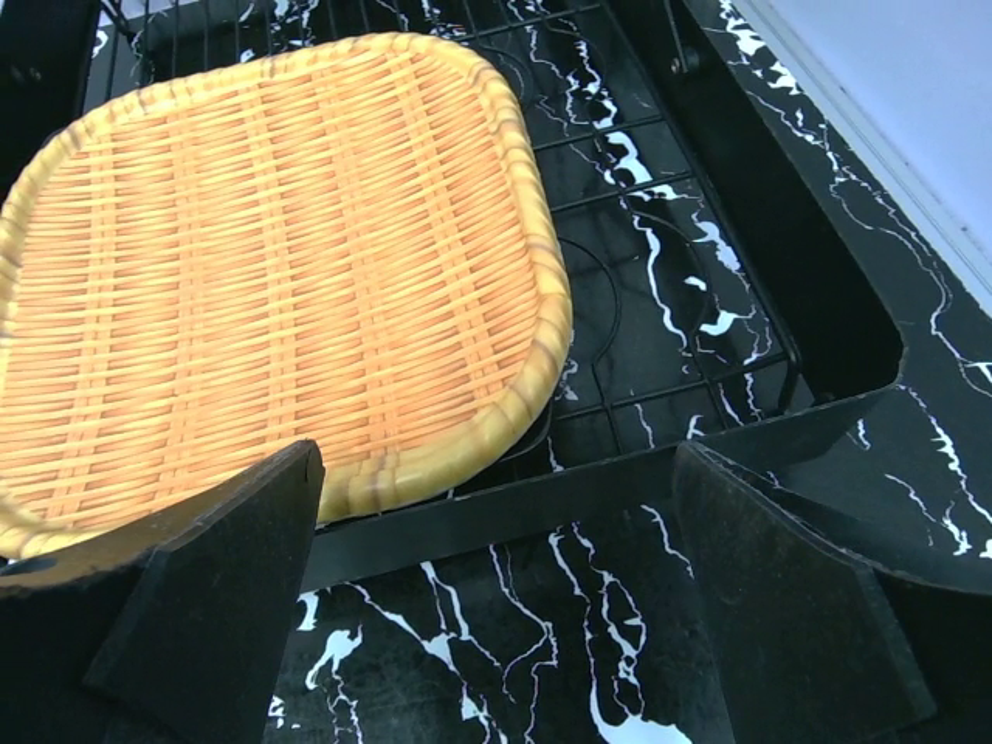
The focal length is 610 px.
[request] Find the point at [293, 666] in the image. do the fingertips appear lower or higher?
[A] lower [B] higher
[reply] B
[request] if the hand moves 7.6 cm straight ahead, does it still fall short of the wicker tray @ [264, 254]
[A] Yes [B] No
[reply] A
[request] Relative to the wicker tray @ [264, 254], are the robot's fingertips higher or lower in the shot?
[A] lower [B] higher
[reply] A
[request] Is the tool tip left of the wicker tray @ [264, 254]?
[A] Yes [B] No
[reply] B
